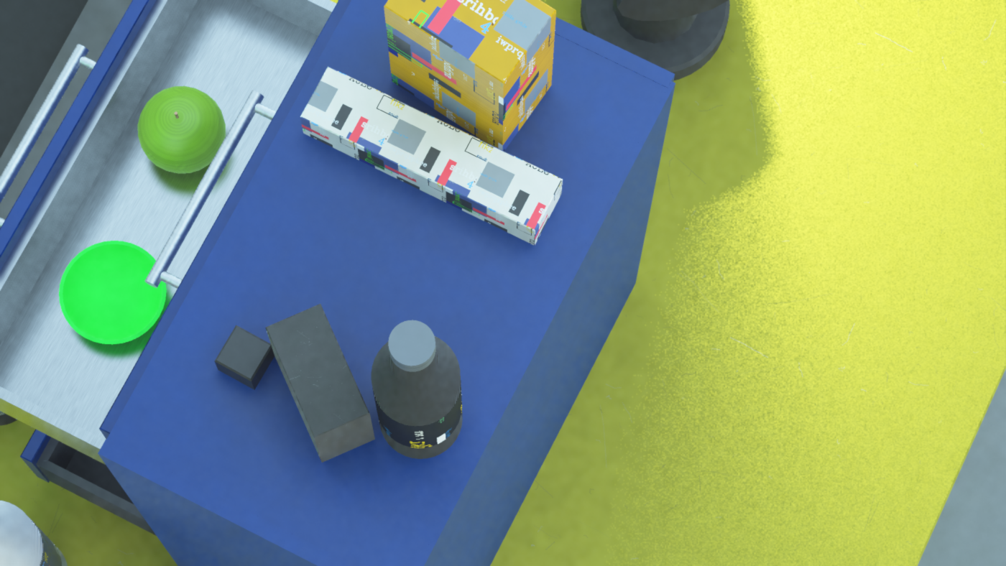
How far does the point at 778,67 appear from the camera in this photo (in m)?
2.657

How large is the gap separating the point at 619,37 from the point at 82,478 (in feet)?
2.154

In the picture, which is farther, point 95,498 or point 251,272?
point 95,498

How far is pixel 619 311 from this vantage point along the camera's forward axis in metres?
2.569

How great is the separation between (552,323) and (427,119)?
17.4 cm

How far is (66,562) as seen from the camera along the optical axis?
2529mm

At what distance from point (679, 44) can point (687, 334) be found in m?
0.280

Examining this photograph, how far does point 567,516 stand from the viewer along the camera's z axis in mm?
2544

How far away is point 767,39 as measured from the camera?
2665 mm

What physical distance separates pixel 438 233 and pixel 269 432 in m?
0.191

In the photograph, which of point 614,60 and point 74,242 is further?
point 74,242

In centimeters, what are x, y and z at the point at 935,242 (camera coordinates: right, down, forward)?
(41.2, -3.9, 261.3)

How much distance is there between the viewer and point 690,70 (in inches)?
103.92

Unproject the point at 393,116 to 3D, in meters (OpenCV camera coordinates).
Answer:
(-0.079, -0.121, 1.988)

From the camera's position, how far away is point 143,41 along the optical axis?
7.215 feet

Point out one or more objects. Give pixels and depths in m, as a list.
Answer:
- bottle (417,391): 1.802 m

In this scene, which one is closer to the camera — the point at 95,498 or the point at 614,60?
the point at 614,60

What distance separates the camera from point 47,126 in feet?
11.091
